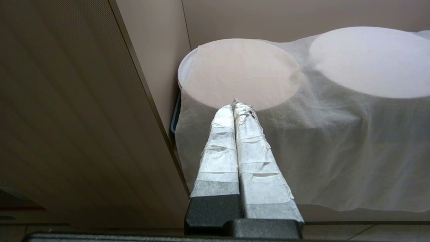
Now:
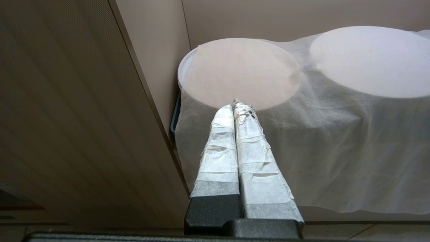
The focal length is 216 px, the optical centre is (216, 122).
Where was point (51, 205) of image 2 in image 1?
[52, 205]
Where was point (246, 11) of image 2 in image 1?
[246, 11]
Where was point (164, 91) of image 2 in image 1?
[164, 91]
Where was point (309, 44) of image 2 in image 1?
[309, 45]
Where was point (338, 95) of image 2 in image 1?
[337, 95]
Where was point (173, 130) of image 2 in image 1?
[173, 130]
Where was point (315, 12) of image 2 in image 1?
[315, 12]
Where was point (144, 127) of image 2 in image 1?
[144, 128]
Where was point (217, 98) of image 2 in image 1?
[217, 98]
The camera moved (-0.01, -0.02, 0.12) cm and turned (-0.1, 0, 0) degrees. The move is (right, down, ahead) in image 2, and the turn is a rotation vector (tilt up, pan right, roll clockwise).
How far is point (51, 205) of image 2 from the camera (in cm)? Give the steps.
Match in image 1: (52, 205)
Lens distortion: small
Without the rotation = (52, 205) rotated by (0.1, 0, 0) degrees = (52, 205)
Parallax in x = 52 - 51 = 1 px, too small to triangulate
Estimated depth ≈ 71.6 cm
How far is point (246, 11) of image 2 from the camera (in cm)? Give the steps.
Match in image 1: (246, 11)
Lens distortion: small
Without the rotation = (246, 11) rotated by (0.1, 0, 0) degrees = (246, 11)
Parallax in x = 246 - 246 = 0 px, too small to triangulate
Estimated depth ≈ 56.9 cm
